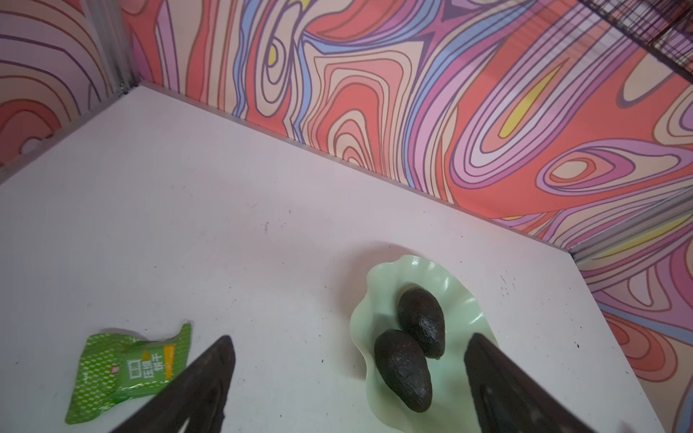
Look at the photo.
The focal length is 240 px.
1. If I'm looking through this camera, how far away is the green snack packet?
0.231 m
